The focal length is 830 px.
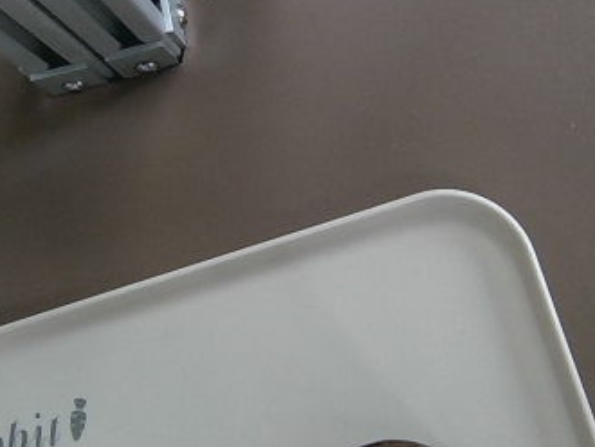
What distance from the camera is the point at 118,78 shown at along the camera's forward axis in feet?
1.200

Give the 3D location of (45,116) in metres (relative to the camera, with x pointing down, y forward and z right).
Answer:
(-0.048, 0.370, -0.112)

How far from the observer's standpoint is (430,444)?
0.321 m

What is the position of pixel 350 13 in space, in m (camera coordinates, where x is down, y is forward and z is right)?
(-0.089, 0.354, 0.023)

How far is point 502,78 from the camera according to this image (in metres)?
0.339

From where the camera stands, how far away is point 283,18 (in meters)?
0.358

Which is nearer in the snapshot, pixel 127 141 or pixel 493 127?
pixel 493 127

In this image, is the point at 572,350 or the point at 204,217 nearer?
the point at 572,350

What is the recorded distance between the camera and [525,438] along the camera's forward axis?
31.5cm

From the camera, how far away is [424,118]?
34.2cm

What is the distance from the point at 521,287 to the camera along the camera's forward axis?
12.75 inches

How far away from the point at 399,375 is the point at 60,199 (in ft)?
0.538

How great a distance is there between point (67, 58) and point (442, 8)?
0.511ft

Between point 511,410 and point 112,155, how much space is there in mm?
195

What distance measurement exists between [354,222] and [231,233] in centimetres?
5.2

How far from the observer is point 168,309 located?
347 millimetres

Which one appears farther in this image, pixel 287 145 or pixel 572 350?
pixel 287 145

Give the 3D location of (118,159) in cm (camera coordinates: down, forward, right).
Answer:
(-2.8, 36.1, -7.8)

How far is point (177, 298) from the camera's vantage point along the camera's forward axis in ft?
1.138

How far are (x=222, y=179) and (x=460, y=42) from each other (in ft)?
0.373

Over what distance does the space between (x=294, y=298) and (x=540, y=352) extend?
0.318ft
